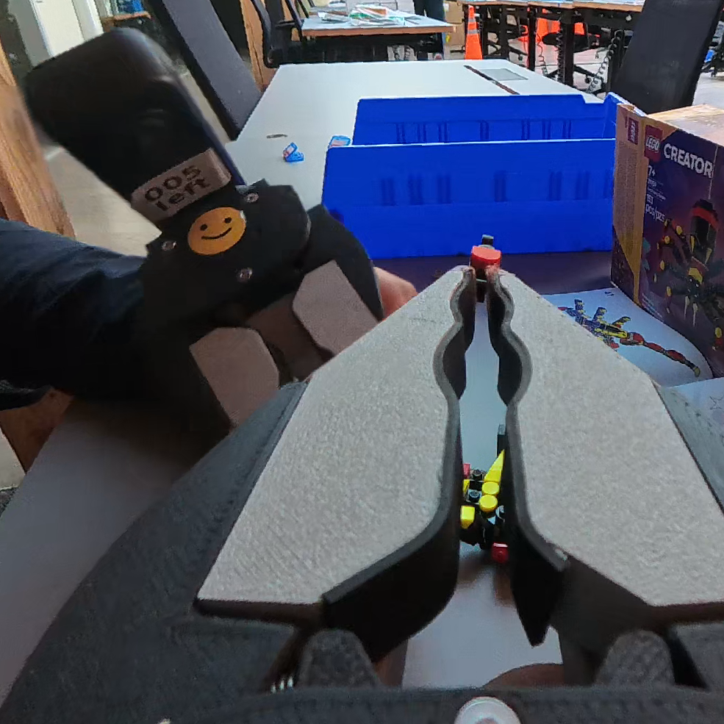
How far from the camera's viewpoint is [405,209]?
49.6 cm

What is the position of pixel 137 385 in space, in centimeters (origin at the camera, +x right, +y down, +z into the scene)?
(-12.1, 1.0, 38.0)

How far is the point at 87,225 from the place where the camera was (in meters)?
3.070

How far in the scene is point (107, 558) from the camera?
0.078m

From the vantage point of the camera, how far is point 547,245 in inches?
19.71

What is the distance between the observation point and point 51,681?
0.219 feet

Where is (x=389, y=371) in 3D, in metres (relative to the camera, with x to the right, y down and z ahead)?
(0.006, 0.001, 0.101)

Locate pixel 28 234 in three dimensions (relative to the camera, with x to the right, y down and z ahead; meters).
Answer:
(-0.186, -0.079, 0.395)

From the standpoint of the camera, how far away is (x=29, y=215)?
112.7 cm

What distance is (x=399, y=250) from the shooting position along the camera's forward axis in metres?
0.523

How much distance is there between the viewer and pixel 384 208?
0.497 metres

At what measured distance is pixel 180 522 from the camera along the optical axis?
0.080 m
